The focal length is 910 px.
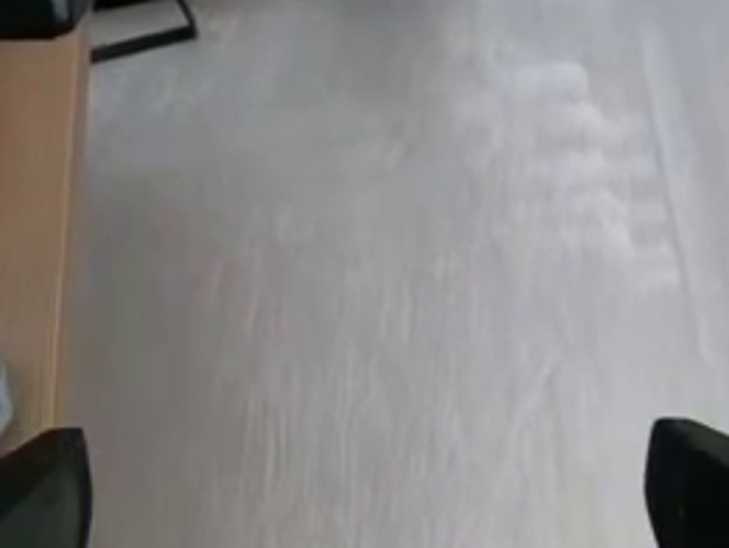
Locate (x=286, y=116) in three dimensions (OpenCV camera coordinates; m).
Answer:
(-0.047, -0.093, 0.539)

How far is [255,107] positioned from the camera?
546mm

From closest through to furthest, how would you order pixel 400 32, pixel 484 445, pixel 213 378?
pixel 484 445 → pixel 213 378 → pixel 400 32

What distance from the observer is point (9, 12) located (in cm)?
17.0

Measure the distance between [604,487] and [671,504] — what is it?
0.317 m

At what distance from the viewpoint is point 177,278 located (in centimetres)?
50.3

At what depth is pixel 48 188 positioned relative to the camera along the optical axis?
35.6 centimetres

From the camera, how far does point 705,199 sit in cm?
46.0

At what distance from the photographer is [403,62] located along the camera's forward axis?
1.764ft

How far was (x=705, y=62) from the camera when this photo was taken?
49.6 centimetres

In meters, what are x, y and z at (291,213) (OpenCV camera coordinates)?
(-0.042, -0.033, 0.507)

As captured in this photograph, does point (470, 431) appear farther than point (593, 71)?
No

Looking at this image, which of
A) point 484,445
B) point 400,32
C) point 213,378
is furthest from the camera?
point 400,32

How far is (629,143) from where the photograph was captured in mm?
483

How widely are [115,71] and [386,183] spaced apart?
0.686 ft

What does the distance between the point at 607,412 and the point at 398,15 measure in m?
0.272

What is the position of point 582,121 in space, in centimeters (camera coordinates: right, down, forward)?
(11.4, -8.0, 49.5)

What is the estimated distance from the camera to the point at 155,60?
58.2 cm

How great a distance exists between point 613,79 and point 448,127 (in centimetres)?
9.0

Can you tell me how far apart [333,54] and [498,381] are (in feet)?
0.759

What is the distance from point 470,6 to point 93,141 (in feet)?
0.799

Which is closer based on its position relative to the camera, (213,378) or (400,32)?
(213,378)
